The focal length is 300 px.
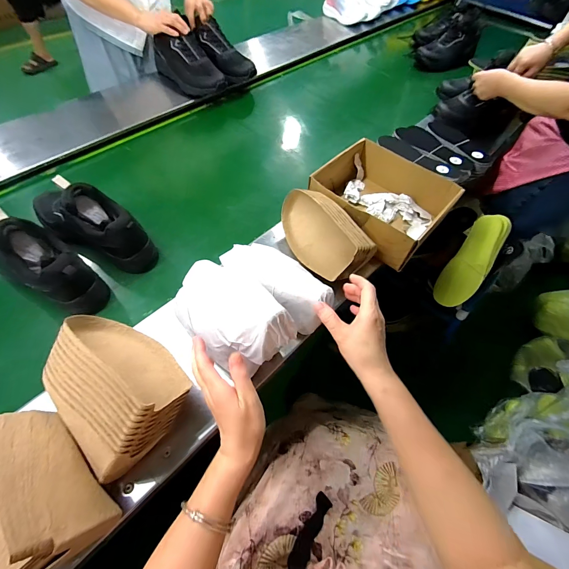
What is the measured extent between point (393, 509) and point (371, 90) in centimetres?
170.2

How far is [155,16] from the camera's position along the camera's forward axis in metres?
0.876

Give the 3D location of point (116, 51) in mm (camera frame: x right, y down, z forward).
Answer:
(-549, -762, 986)

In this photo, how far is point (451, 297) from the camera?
33.64 inches

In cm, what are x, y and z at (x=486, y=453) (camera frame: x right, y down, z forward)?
(47.5, 39.8, 70.9)

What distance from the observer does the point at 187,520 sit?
0.324 metres

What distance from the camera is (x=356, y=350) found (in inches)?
14.71

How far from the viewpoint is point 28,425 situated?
0.384 meters

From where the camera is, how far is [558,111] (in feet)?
2.285

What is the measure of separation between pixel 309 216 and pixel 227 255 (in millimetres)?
193

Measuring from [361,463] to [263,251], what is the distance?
48.8cm

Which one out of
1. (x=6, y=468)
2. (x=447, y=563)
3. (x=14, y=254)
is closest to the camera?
(x=447, y=563)

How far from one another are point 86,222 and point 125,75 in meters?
0.767

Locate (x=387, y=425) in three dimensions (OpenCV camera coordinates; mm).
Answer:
(124, 169, 360)

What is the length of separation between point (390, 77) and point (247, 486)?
5.870ft

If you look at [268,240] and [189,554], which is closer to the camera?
[189,554]

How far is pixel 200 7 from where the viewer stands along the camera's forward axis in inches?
36.07

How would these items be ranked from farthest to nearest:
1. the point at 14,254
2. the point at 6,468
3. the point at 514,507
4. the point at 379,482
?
the point at 514,507 → the point at 379,482 → the point at 14,254 → the point at 6,468

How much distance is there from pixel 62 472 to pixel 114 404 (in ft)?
0.335

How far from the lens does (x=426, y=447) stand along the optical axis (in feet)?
1.108

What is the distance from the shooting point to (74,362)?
38.9 centimetres

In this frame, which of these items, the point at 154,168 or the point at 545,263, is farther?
the point at 545,263
